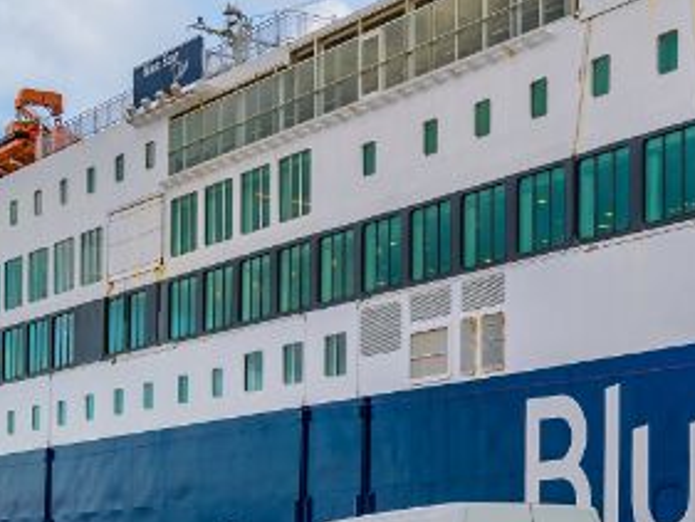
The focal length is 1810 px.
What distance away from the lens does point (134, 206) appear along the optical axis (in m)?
46.9

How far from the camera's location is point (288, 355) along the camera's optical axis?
3903cm

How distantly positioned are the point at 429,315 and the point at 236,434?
7229 millimetres

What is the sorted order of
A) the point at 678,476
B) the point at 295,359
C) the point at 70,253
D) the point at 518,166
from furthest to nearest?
the point at 70,253 → the point at 295,359 → the point at 518,166 → the point at 678,476

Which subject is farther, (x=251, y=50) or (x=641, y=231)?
(x=251, y=50)

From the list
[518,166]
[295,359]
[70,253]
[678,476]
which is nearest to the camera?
[678,476]

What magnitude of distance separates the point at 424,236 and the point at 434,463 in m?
4.67

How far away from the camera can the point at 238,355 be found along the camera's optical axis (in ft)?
135

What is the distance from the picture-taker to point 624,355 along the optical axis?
28867 millimetres

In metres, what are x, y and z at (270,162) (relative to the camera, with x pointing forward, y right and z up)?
(41.21, -1.72, 2.24)

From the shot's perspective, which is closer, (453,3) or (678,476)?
(678,476)

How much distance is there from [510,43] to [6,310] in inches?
962

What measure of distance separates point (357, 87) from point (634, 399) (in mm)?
12369

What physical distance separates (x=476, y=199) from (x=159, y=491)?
13.0 meters

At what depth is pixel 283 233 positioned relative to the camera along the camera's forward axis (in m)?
40.3

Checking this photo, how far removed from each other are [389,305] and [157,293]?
1082cm

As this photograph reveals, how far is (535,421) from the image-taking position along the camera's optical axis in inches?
1206

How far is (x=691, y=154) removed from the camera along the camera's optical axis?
28.4 meters

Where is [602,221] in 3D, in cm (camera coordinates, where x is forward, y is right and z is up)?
(3027, 428, 66)

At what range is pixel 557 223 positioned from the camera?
31.3 metres

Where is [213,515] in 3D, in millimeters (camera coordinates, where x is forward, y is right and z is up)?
(40310, -2906, -5584)

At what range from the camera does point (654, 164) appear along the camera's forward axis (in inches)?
1151
